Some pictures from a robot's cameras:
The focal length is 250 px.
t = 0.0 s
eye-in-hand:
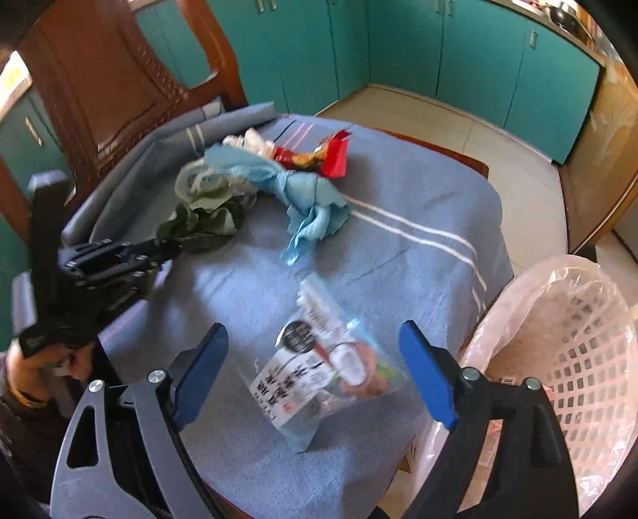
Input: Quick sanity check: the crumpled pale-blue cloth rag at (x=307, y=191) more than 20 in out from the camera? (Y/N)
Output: N
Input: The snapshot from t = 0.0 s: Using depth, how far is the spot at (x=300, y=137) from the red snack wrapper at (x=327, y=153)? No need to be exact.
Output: 4 in
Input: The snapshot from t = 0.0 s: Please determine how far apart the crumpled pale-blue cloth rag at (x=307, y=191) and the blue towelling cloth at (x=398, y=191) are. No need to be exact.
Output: 3 in
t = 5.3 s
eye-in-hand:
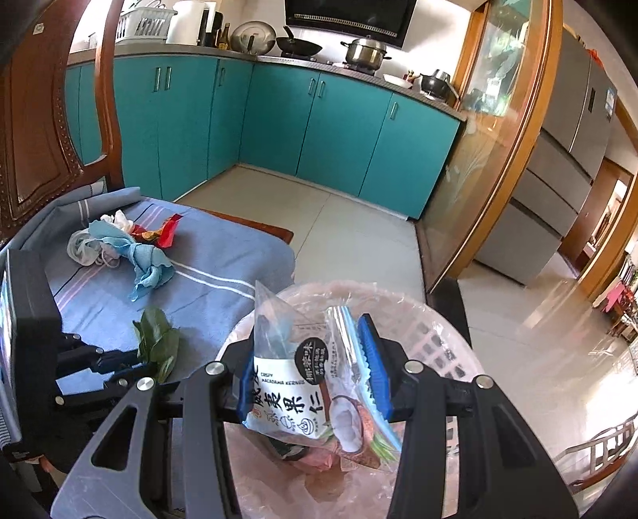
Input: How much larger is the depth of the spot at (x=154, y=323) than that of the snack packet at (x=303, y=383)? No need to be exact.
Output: 4 in
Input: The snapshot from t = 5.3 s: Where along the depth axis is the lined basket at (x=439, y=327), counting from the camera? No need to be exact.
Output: 10 in
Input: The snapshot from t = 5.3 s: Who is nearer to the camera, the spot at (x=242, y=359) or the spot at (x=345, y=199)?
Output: the spot at (x=242, y=359)
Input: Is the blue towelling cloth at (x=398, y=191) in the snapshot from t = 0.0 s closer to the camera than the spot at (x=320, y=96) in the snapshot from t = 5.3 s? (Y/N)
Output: Y
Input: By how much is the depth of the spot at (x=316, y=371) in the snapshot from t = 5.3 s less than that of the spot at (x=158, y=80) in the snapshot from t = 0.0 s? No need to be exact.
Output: 5 in
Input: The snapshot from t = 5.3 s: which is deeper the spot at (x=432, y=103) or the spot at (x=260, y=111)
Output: the spot at (x=260, y=111)
